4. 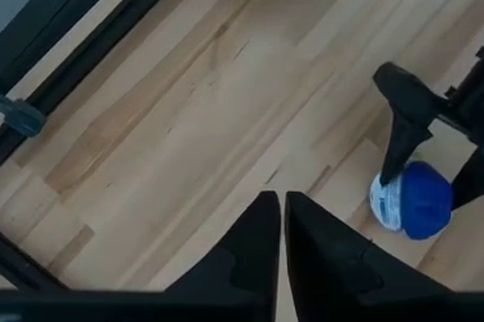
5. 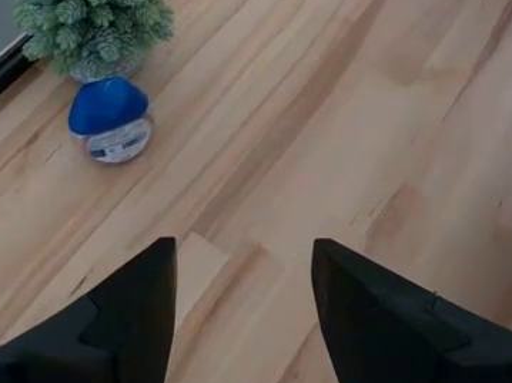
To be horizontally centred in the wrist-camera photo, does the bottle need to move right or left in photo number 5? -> right
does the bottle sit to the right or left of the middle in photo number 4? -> right
